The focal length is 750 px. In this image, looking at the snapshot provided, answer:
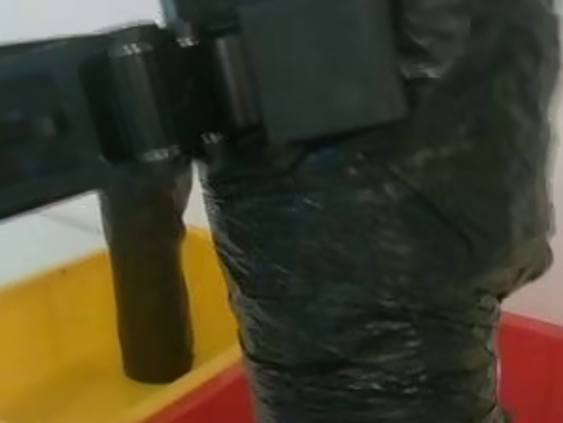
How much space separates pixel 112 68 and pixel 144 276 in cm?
36.6

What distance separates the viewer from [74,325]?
508 mm

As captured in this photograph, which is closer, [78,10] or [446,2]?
[446,2]

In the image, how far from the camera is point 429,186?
0.096m

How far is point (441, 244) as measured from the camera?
0.326ft

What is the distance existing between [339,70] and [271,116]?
10 mm

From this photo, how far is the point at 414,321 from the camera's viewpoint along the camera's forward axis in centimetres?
10.3

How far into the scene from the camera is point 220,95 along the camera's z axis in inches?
3.80

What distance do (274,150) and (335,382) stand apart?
0.047 m

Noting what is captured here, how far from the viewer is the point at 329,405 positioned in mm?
124

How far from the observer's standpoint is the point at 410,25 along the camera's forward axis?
0.295ft

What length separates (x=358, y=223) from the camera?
0.098 meters

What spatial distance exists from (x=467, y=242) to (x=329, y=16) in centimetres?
3.5

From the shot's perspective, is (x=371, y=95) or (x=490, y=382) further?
(x=490, y=382)

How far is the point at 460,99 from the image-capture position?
0.094m

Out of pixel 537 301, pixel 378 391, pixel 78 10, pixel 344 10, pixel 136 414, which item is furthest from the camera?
pixel 78 10

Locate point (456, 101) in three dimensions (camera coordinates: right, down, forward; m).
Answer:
(0.022, -0.014, 0.094)

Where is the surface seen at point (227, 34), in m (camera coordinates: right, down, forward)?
(-0.006, -0.022, 0.095)

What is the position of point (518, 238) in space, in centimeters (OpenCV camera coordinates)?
(3.4, 0.4, 10.4)

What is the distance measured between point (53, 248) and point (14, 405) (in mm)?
263

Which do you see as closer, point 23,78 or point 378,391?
point 23,78

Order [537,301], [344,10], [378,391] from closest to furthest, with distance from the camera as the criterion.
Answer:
[344,10] → [378,391] → [537,301]

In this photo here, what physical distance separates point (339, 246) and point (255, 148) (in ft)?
0.056
